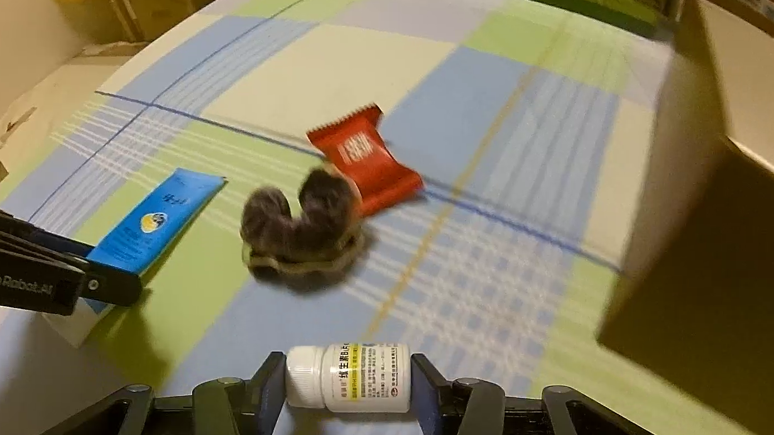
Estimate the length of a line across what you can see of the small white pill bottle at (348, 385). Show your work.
Actual size ≈ 2.3 cm
Endpoints: (348, 343), (348, 411)
Apparent size = 411 - 343 = 68 px
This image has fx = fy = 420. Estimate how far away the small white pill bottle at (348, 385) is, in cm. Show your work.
Depth = focal length × actual size / apparent size = 420 × 2.3 / 68 = 14.2 cm
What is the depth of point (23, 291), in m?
0.120
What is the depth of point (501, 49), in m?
0.310
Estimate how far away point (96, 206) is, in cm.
26.5
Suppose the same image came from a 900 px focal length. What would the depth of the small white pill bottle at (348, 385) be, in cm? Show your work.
Depth = focal length × actual size / apparent size = 900 × 2.3 / 68 = 30.4 cm
